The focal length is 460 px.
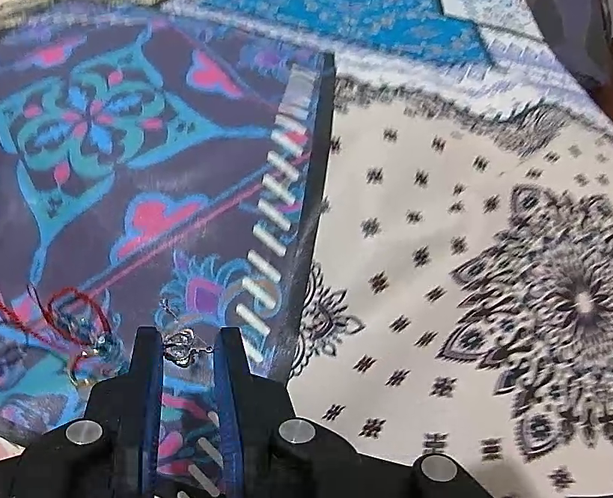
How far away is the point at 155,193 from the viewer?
17.3cm

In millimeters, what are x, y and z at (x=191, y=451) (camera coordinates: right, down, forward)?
(-35, 68, 140)

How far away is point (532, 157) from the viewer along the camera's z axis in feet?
0.60

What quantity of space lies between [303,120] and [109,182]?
0.278ft

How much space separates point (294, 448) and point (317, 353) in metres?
0.08

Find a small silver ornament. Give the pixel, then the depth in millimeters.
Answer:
(184, 345), 161 millimeters

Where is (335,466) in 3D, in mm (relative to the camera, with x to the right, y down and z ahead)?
(7, 37, 75)

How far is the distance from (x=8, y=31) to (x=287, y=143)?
8.03 inches

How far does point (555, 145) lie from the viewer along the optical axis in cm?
18.7

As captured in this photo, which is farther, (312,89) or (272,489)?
(312,89)

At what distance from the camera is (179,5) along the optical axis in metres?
0.30

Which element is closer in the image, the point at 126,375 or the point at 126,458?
the point at 126,458

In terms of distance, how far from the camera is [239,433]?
8.2cm

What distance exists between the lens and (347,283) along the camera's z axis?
0.548ft

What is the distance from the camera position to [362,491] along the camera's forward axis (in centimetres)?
6.9

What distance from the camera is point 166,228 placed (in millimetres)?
171

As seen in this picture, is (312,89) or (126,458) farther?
(312,89)

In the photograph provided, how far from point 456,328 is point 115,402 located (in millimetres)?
101
